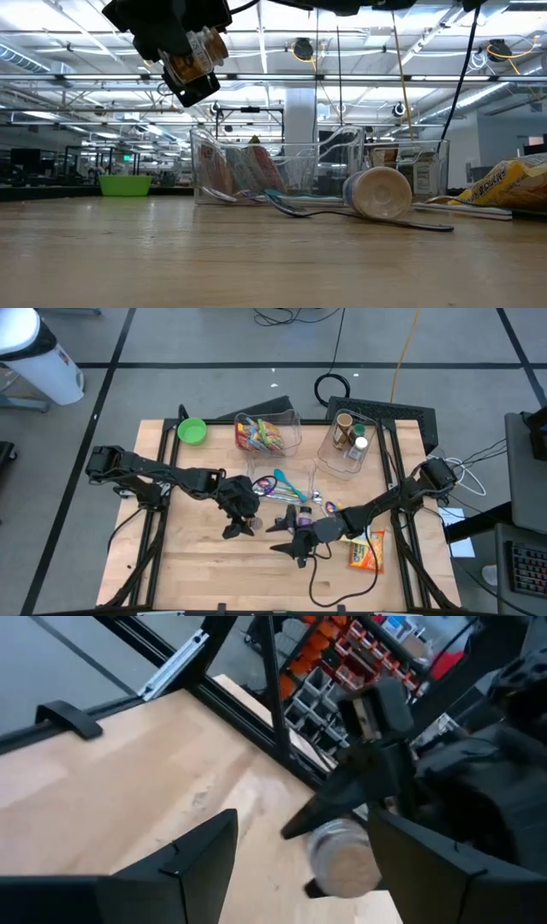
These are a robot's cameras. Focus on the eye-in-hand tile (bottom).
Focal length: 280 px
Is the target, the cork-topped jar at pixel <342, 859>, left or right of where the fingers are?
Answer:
Right, as far as I can tell.
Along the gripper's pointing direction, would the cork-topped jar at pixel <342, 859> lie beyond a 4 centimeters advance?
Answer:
nope
